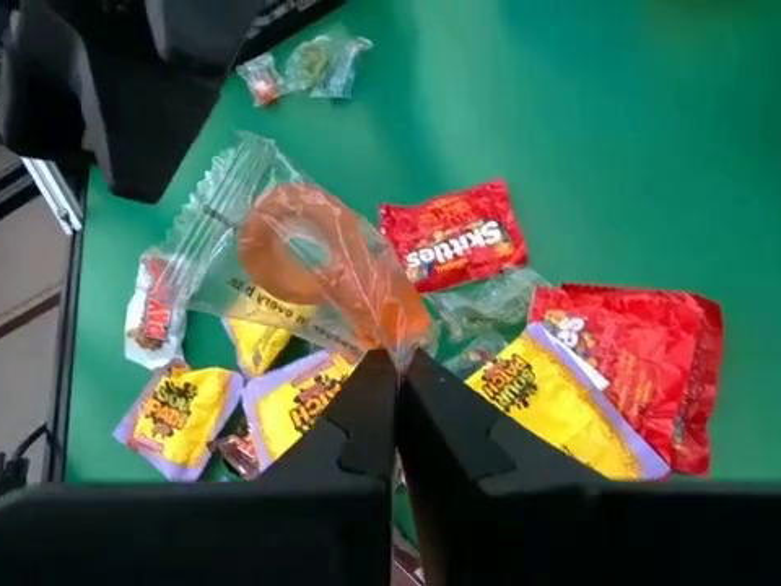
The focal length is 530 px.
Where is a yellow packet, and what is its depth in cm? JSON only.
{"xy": [170, 425], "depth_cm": 32.2}
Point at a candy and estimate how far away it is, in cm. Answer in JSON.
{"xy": [531, 381], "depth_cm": 23.0}
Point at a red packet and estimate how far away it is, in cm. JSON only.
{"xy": [456, 236], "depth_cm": 32.2}
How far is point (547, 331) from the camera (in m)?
0.261
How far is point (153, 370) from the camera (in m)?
0.353
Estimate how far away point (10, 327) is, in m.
1.944
